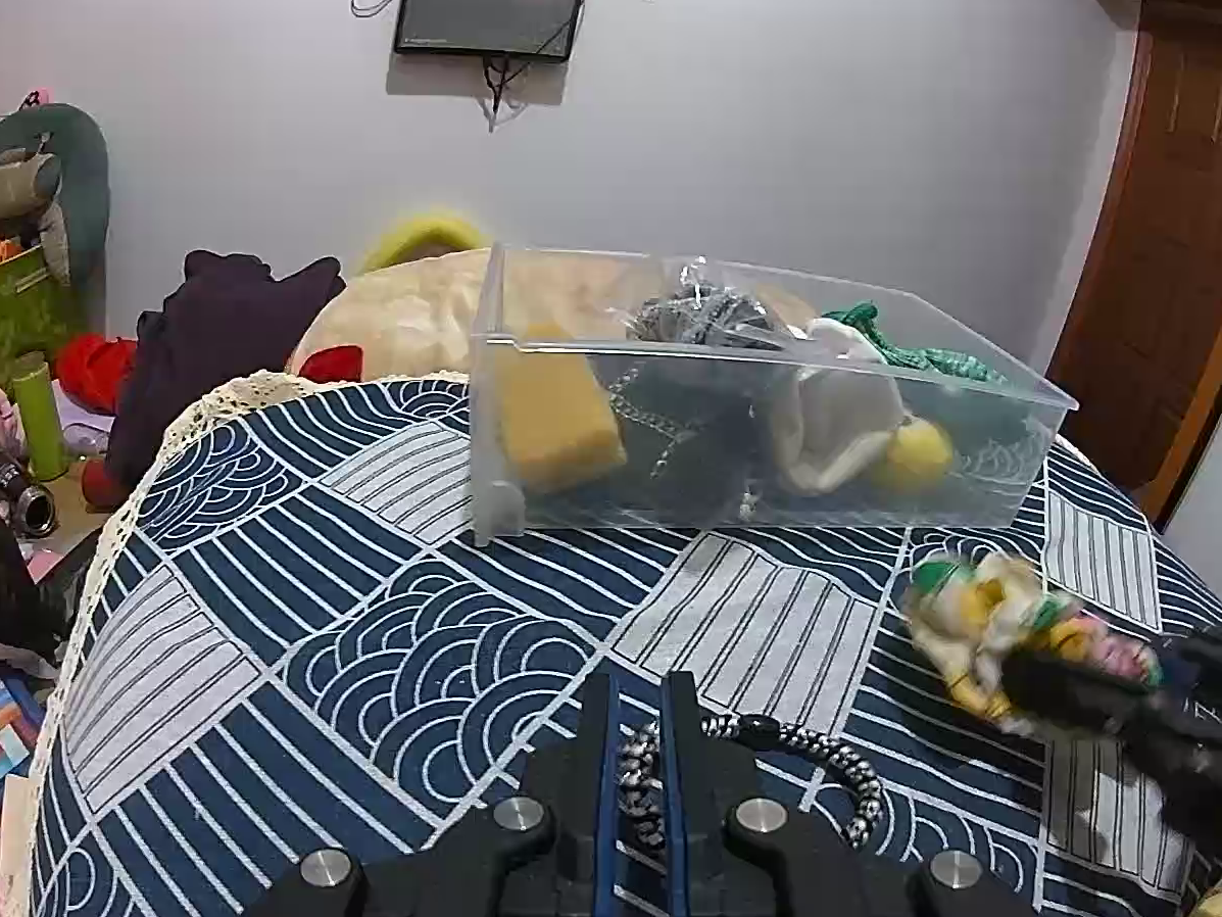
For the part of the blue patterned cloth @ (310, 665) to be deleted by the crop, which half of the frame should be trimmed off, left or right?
left
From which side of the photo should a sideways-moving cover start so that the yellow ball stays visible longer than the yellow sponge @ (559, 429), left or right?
left
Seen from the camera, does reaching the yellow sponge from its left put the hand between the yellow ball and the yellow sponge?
no
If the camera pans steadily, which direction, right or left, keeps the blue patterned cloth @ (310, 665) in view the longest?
left
